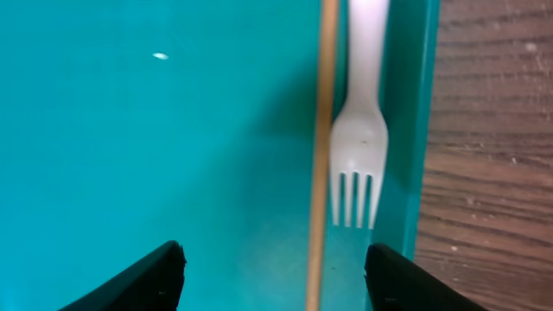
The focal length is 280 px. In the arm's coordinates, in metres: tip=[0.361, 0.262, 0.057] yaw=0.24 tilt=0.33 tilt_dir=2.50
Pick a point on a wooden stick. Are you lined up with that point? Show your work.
Wooden stick: pixel (324, 130)
Going straight down, the gripper lands at: (296, 204)
Offset right in the image ≈ 0.013 m
Offset up in the image ≈ 0.039 m
Image right, in the arm's axes = (cos(yaw), sin(yaw)) = (cos(0.24), sin(0.24)) = (0.971, 0.238)
Image up, in the arm's axes = (-sin(yaw), cos(yaw)) = (-0.238, 0.971)
Move = offset right × image right + offset up × image up = 0.013 × (0.971, 0.238) + 0.039 × (-0.238, 0.971) = (0.003, 0.041) m
Goal = tip + move = (0.361, 0.262) + (0.003, 0.041) = (0.364, 0.303) m
Length of the move = √(0.003² + 0.041²) = 0.041 m
Lined up (within 0.02 m)? 0.041 ≥ 0.02, so no
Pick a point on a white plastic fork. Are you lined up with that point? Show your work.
White plastic fork: pixel (363, 148)
Going straight down, the gripper lands at: (296, 204)
Offset right in the image ≈ 0.031 m
Offset up in the image ≈ 0.031 m
Image right, in the arm's axes = (cos(yaw), sin(yaw)) = (cos(0.24), sin(0.24)) = (0.971, 0.238)
Image up, in the arm's axes = (-sin(yaw), cos(yaw)) = (-0.238, 0.971)
Move = offset right × image right + offset up × image up = 0.031 × (0.971, 0.238) + 0.031 × (-0.238, 0.971) = (0.023, 0.037) m
Goal = tip + move = (0.361, 0.262) + (0.023, 0.037) = (0.384, 0.299) m
Length of the move = √(0.023² + 0.037²) = 0.044 m
Lined up (within 0.02 m)? 0.044 ≥ 0.02, so no
